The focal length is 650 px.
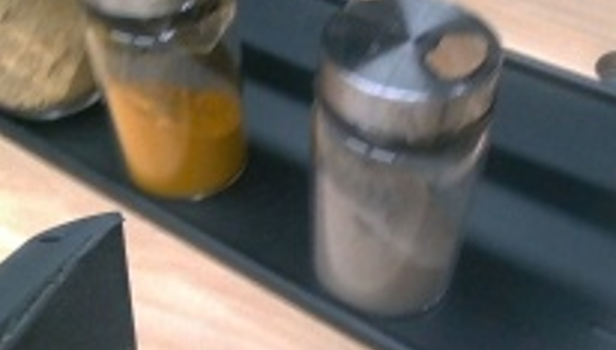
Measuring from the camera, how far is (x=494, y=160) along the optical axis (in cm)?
28.9

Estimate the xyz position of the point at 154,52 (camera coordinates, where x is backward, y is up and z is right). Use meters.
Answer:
(-0.222, 0.041, -0.051)

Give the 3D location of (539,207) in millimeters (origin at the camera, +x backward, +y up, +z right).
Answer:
(-268, -14, 98)

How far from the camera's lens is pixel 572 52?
0.368 m

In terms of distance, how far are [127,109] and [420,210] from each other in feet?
0.386

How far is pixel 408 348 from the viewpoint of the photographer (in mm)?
218

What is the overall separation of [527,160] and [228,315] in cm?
14.9

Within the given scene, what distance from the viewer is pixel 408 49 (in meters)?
0.175

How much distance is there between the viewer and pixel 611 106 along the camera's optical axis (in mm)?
315

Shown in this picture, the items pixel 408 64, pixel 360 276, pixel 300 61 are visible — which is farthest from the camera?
pixel 300 61

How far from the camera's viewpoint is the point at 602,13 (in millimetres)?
397

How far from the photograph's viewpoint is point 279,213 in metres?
0.267

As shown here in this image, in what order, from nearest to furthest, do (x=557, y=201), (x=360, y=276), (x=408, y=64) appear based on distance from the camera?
1. (x=408, y=64)
2. (x=360, y=276)
3. (x=557, y=201)

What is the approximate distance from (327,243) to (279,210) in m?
0.054

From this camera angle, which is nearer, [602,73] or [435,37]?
[435,37]

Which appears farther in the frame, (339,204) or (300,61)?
(300,61)

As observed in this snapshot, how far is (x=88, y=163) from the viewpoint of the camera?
0.941 feet

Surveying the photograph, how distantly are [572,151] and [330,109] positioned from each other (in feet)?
0.531

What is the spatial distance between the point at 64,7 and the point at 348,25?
5.86 inches

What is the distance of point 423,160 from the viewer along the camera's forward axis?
17.7cm

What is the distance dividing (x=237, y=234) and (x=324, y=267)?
1.83 inches

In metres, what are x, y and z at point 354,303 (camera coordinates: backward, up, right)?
(-0.230, -0.046, 0.017)

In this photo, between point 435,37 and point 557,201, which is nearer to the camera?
point 435,37
